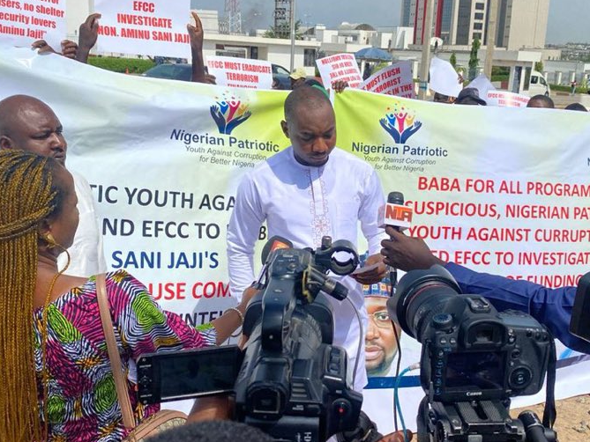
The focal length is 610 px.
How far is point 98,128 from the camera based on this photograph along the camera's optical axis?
10.6 feet

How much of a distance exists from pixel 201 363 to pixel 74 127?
7.76 feet

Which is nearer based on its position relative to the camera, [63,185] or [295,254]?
[295,254]

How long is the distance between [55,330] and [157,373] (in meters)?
0.56

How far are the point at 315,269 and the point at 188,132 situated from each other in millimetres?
2230

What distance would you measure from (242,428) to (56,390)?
3.83 feet

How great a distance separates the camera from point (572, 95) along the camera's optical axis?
102 feet

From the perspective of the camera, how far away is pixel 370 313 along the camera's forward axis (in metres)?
3.79

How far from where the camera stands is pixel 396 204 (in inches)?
80.4

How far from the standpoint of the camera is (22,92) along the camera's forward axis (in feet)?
10.2

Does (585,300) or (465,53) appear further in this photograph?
(465,53)

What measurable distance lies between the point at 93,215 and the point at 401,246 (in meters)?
1.40

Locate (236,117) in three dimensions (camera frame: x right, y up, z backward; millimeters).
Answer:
(-326, 586, -3471)

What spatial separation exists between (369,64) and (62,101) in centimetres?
3311

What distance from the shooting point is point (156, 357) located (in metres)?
1.14

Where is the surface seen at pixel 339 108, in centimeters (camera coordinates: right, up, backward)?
(28, 69, -373)

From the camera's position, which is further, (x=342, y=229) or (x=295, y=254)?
(x=342, y=229)

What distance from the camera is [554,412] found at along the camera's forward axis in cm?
137

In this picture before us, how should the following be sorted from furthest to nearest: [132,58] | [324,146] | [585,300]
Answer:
[132,58] > [324,146] > [585,300]

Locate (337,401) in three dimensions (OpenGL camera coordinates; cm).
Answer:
(7, -30, -101)

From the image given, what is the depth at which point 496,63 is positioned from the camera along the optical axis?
1785 inches

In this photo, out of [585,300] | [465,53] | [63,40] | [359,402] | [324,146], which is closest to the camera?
[359,402]

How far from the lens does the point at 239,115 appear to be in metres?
3.47
